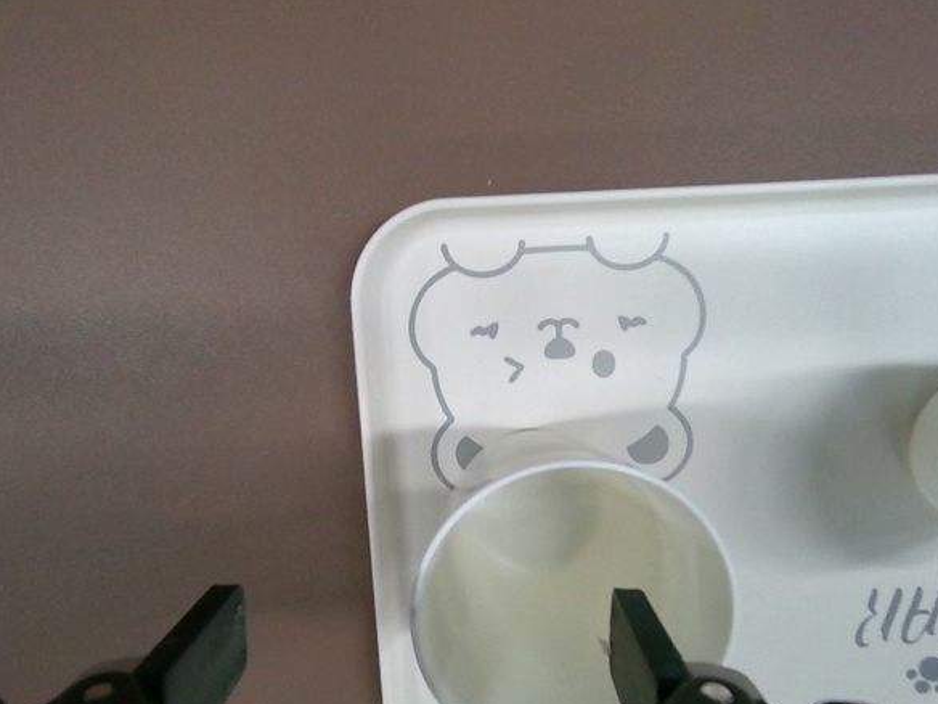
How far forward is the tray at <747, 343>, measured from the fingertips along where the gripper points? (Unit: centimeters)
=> Approximately 6.5 centimeters.
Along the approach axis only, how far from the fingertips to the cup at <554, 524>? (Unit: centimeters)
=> Still 6.5 centimeters.
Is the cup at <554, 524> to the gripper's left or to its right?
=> My answer: right.
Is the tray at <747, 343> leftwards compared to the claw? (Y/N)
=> N
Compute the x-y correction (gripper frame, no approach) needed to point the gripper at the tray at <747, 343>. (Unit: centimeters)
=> You'd move 11.1 centimeters right and 7.2 centimeters up.
